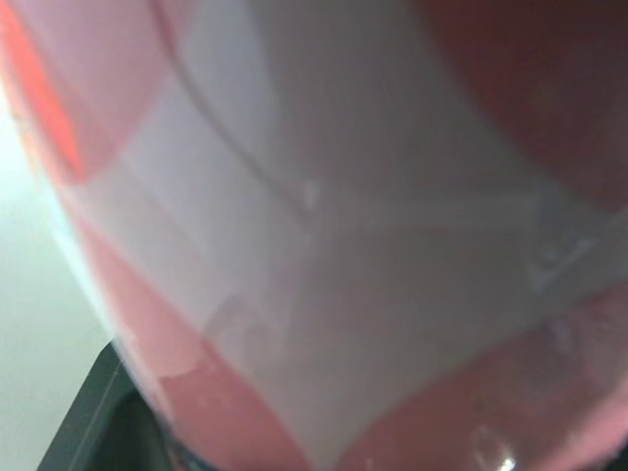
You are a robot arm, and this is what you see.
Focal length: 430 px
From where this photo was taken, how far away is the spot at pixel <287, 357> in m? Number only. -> 0.096
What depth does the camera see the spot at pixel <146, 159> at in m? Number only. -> 0.127
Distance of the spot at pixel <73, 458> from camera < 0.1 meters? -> Yes
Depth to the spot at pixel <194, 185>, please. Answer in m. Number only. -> 0.124
